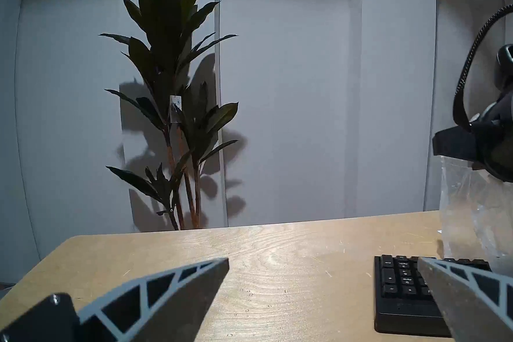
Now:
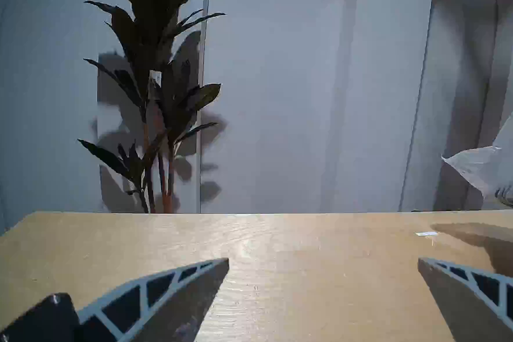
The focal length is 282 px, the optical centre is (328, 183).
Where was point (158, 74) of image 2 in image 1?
[178, 98]
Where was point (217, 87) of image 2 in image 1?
[235, 105]
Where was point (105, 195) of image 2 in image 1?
[136, 217]
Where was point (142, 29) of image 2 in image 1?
[158, 57]
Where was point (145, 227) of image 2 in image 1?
[179, 243]
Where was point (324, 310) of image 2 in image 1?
[351, 308]
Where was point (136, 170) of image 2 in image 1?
[164, 191]
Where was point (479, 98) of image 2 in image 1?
[495, 91]
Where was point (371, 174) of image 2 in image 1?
[392, 177]
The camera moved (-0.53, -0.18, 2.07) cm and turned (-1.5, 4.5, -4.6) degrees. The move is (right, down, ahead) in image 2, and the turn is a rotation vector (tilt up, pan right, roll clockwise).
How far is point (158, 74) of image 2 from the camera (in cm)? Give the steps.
In image 1: (178, 98)
Lens distortion: too large to triangulate
Depth ≈ 116.9 cm
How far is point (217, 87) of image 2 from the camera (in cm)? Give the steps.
In image 1: (235, 105)
Lens distortion: small
Corrected for the turn = (235, 105) rotated by (1.5, -4.5, 4.6) degrees = (216, 86)
Shift in x = 216 − 217 = -1 px, too small to triangulate
Depth ≈ 131.9 cm
